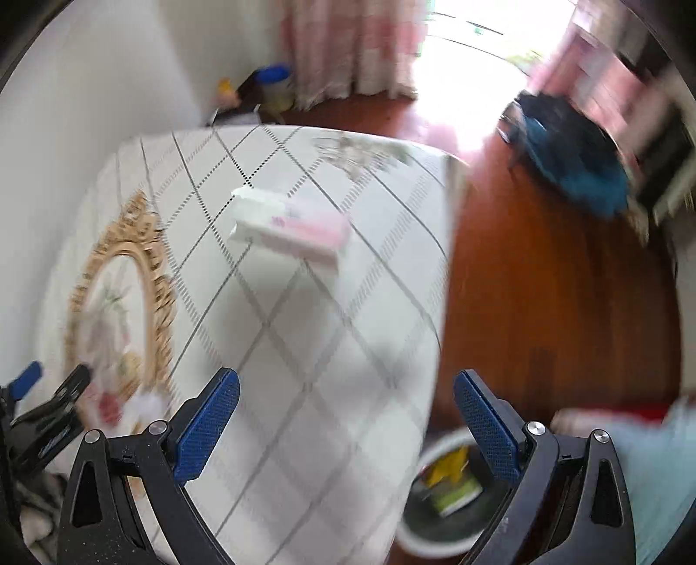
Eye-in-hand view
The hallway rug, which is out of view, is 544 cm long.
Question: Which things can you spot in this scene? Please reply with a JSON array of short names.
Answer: ["table", "tablecloth", "pink and white box", "bin", "curtains", "wooden floor", "wall", "gripper fingers"]

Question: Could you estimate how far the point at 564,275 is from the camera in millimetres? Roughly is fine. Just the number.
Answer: 709

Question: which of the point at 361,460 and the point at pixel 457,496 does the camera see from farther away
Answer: point at pixel 457,496

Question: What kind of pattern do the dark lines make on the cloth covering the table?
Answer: The dark lines cross diagonally to make a diamond lattice.

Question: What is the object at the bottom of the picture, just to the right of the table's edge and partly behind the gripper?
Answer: It is a white-rimmed bin with some yellow and green items inside.

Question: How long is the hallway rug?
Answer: The hallway rug is 544 cm long.

